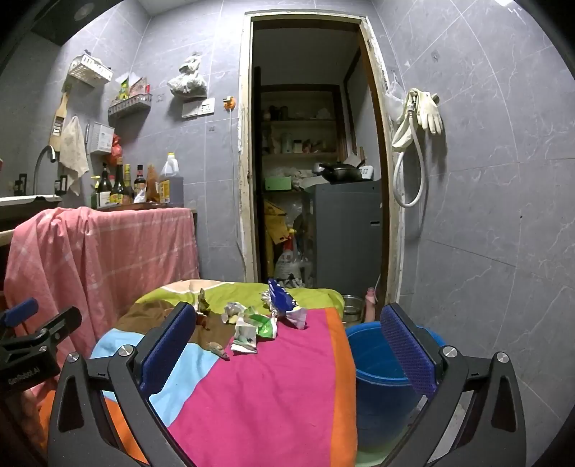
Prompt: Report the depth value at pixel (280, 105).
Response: Roughly 207.6 centimetres.

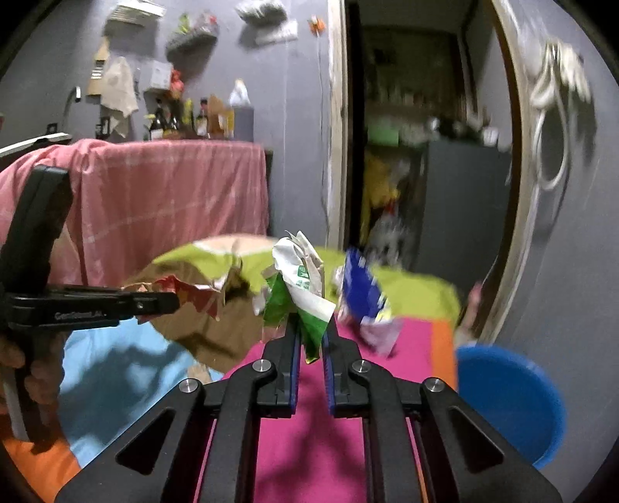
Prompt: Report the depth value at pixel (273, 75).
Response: Roughly 67.3 centimetres.

